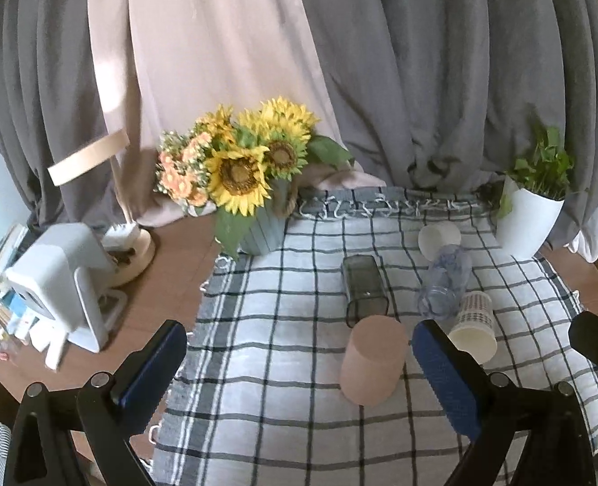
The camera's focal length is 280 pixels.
<question>depth from camera for the surface at (415, 173)
Report lengths in mm.</question>
<answer>569 mm</answer>
<question>distance from camera to the surface at (238, 372)? Report lengths in mm.</question>
<answer>335 mm</answer>
<question>Less than 300 mm between the lens and the surface at (216, 252)? True or false?</question>
<answer>False</answer>
<question>What distance separates the surface at (283, 255) from the camera? Report lengths in mm.</question>
<answer>520 mm</answer>
<question>Tell me how far it is between the surface at (238, 372) and the surface at (206, 408). Report lengths in mm.</question>
<answer>69 mm</answer>
